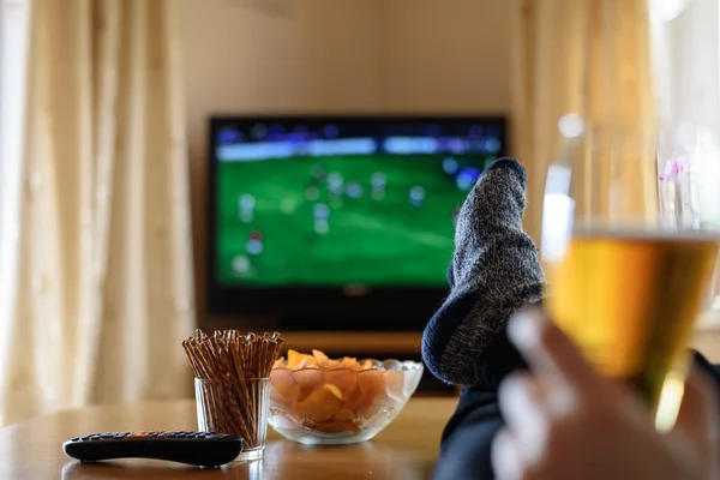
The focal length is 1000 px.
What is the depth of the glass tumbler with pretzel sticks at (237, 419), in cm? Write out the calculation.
Edges: (237, 380), (237, 461)
True size across the line of sight ≈ 7.3 cm
Apparent size = 461 − 380 = 81 px
Depth = focal length × true size ÷ apparent size = 1000 × 7.3 ÷ 81 = 90.1 cm
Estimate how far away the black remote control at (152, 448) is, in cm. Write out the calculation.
Edges: (63, 444), (241, 451)
True size across the line of sight ≈ 15.2 cm
Apparent size = √((241 − 63)² + (451 − 444)²) = 178 px
Depth = focal length × true size ÷ apparent size = 1000 × 15.2 ÷ 178 = 85.4 cm
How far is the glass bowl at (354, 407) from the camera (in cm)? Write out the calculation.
Edges: (269, 394), (419, 383)
True size across the line of sight ≈ 15.3 cm
Apparent size = √((419 − 269)² + (394 − 383)²) = 150 px
Depth = focal length × true size ÷ apparent size = 1000 × 15.3 ÷ 150 = 102.0 cm
